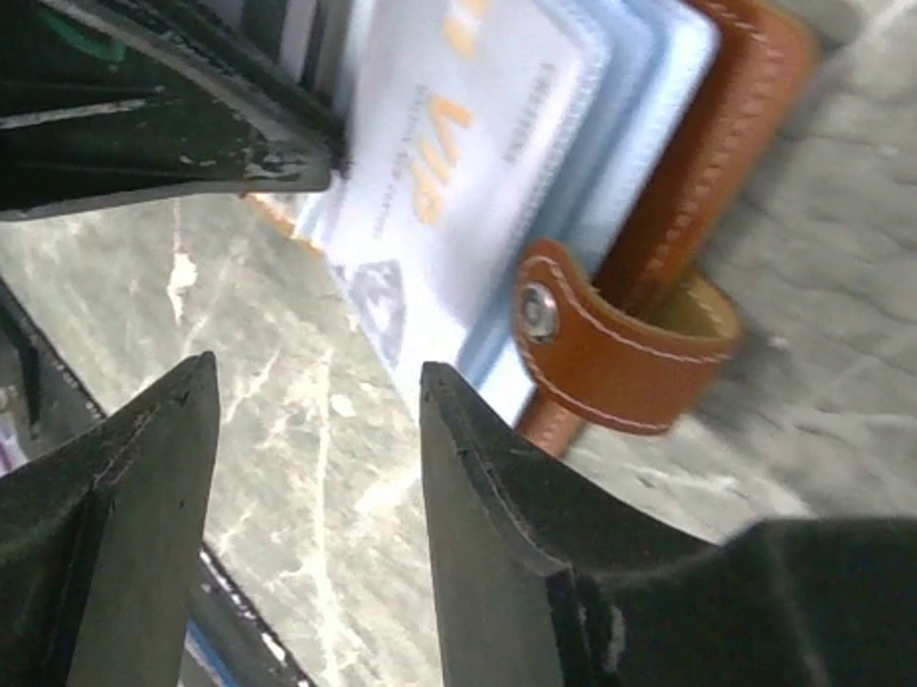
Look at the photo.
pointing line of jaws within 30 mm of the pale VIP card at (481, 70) Nope
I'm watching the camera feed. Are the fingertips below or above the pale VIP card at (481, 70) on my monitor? Below
